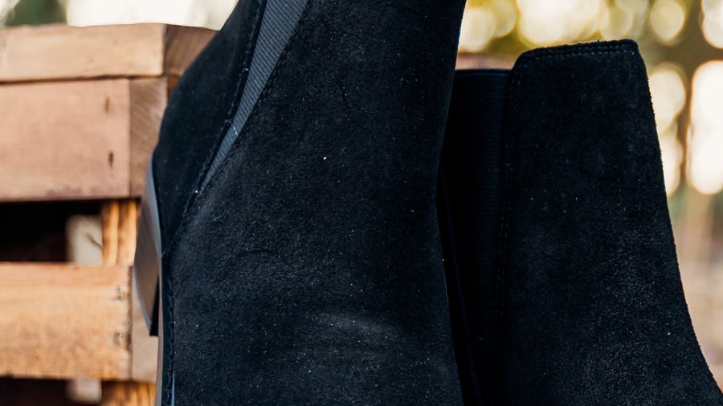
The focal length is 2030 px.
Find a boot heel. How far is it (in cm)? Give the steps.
Location: (148, 256)
Endpoints: (148, 165), (151, 336)
Size in pixels = sqrt((151 - 148)^2 + (336 - 165)^2) = 171 px
Real size: about 5.3 cm
Distance = focal length * real size / size in pixels = 2030 * 5.3 / 171 = 62.9 cm
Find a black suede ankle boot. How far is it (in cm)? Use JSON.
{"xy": [325, 242], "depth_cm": 56.9}
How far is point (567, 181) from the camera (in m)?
0.596
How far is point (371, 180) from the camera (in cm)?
57.3
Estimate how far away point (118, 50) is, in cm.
68.0
